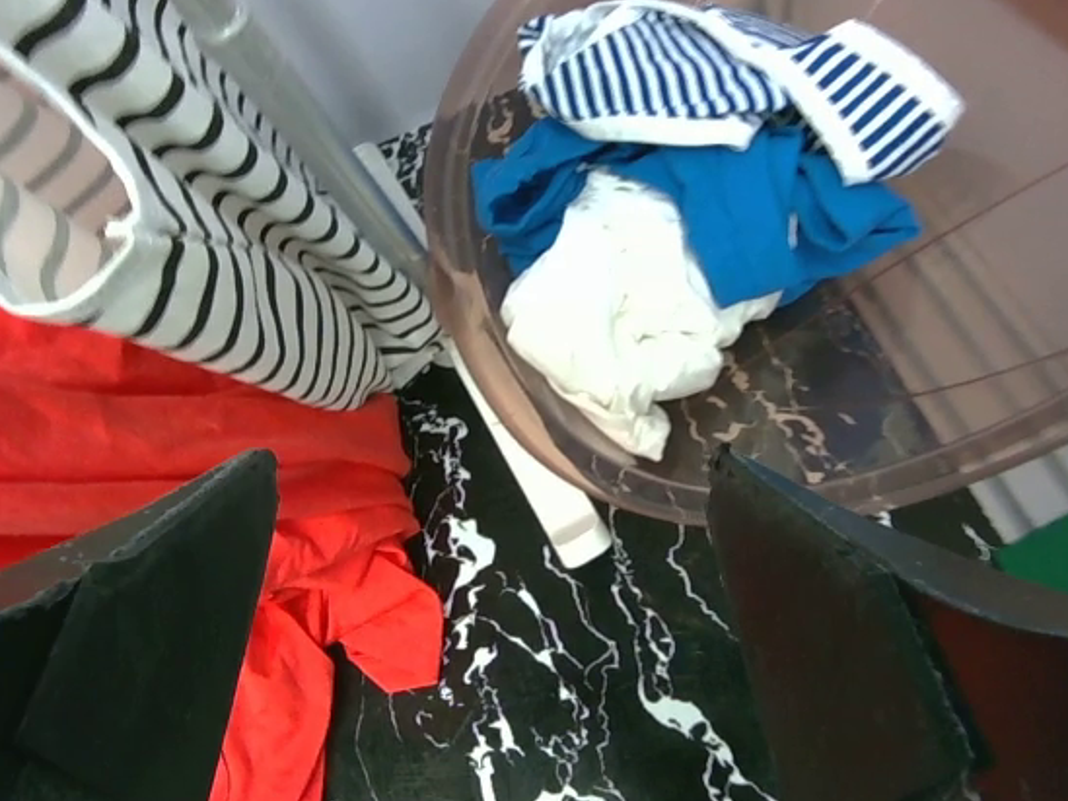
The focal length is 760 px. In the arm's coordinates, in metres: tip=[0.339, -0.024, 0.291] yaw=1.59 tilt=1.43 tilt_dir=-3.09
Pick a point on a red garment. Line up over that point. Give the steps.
Red garment: at (22, 434)
Spot straight below the gripper: (652, 694)
Gap right in the image: about -0.177 m
Gap up in the image: about 0.055 m
Image right, in the arm's axes = (cos(yaw), sin(yaw)) = (cos(1.59), sin(1.59)) = (-0.019, 1.000)
Image up, in the arm's axes = (-sin(yaw), cos(yaw)) = (-1.000, -0.019)
Move = gap right * image right + gap up * image up = -0.177 * (-0.019, 1.000) + 0.055 * (-1.000, -0.019) = (-0.052, -0.178) m
Goal = tip + move = (0.339, -0.024) + (-0.052, -0.178) = (0.287, -0.202) m
Distance to move = sqrt((-0.052)^2 + (-0.178)^2) = 0.185 m
Lined up before the move (within 0.02 m)? 0.185 >= 0.02, so no
